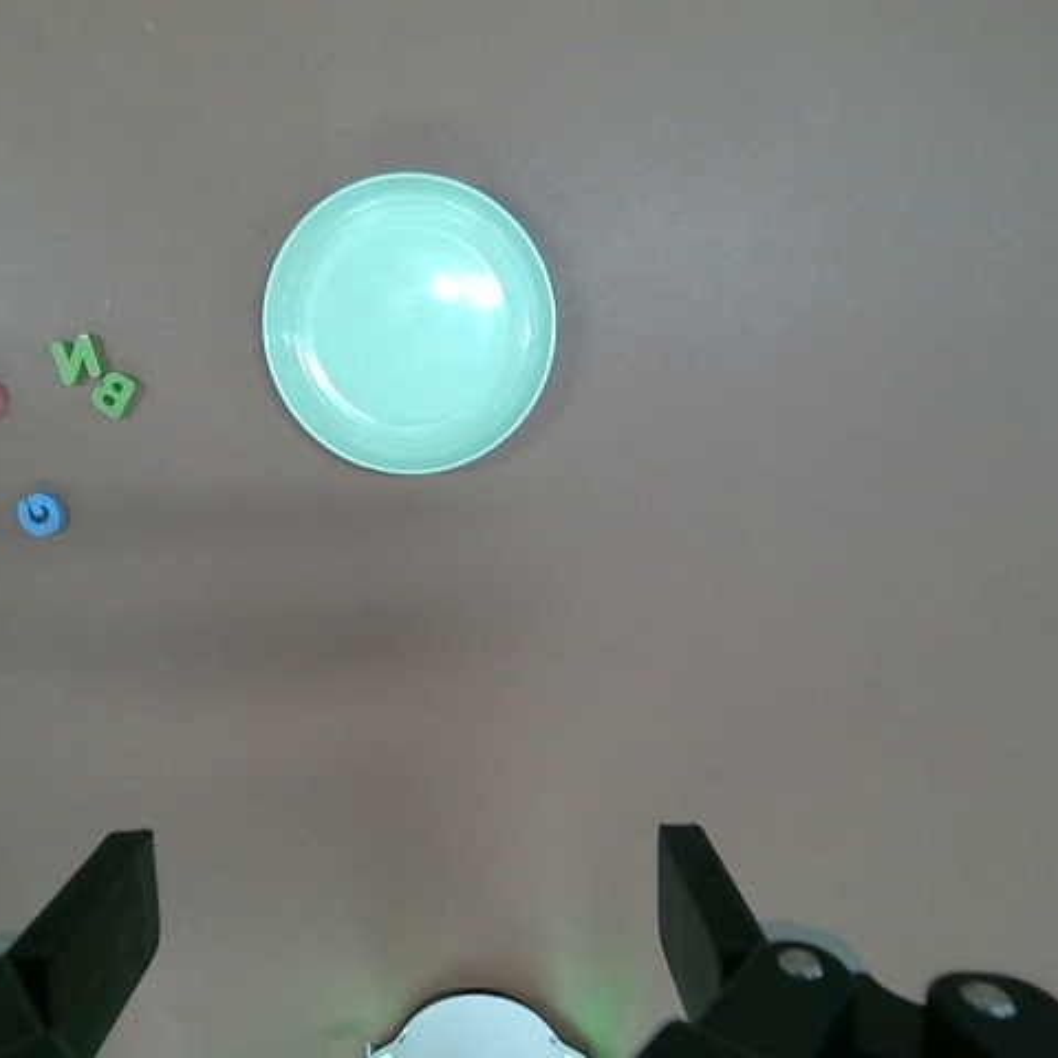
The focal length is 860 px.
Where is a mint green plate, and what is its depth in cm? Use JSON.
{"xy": [406, 303], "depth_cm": 59.0}
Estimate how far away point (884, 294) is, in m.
0.58
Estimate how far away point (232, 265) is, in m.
0.59
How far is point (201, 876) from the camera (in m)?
0.69
